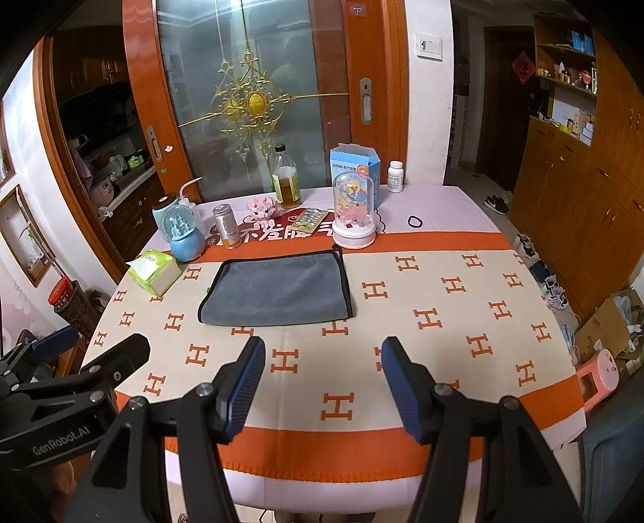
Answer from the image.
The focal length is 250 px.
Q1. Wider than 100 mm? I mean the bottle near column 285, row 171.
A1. Nope

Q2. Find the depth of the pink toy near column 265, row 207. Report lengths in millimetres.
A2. Around 642 mm

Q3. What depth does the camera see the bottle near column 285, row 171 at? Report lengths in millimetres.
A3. Around 658 mm

